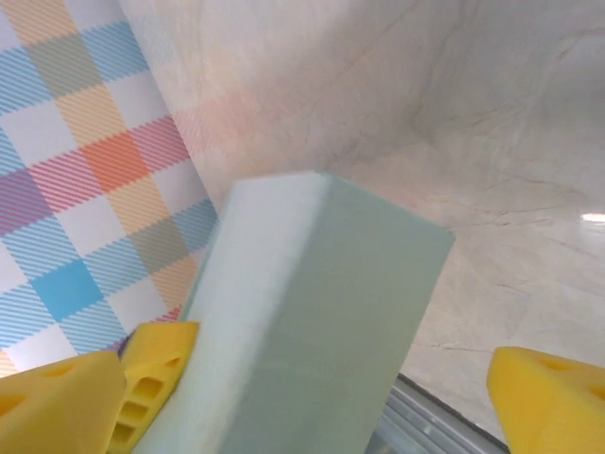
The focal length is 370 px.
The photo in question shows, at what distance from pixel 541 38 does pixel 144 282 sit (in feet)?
2.377

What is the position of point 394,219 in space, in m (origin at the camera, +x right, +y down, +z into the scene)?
(0.027, -0.002, 0.105)

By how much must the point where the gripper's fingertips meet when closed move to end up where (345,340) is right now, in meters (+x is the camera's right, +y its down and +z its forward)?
(0.012, -0.004, 0.011)

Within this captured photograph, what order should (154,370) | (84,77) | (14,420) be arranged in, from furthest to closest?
(84,77), (154,370), (14,420)

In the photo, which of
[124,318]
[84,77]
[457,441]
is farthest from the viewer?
[124,318]

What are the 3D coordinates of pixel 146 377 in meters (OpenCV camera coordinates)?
(-0.067, 0.067, 0.164)

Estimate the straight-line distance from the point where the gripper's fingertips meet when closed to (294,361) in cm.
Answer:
0.7

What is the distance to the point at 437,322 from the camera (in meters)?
0.243

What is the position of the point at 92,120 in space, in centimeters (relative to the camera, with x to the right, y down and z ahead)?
(-36.4, -19.1, 65.2)

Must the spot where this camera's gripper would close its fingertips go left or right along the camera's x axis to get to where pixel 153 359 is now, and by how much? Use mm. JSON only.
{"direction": "left", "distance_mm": 64}

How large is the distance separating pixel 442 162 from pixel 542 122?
0.050 metres

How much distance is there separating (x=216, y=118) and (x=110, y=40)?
373 mm

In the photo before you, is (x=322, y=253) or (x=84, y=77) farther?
(x=84, y=77)

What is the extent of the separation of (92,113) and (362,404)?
712 millimetres

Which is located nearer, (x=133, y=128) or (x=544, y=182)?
(x=544, y=182)

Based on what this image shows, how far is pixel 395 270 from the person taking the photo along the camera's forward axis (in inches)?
4.17

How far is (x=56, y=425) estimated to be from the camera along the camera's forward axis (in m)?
0.070

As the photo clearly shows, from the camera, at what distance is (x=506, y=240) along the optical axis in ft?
0.544

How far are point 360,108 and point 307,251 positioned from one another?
134mm

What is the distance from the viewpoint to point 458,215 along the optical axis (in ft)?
0.603

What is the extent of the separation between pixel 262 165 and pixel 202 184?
39.6cm

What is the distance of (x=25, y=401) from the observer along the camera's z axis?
2.67 inches

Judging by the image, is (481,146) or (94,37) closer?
(481,146)

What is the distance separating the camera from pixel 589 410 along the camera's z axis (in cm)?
6.2

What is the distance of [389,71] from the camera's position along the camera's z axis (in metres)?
0.178

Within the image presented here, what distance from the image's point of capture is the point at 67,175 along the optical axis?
64.2cm

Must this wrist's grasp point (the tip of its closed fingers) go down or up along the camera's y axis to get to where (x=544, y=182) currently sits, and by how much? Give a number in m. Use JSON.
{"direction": "up", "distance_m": 0.052}
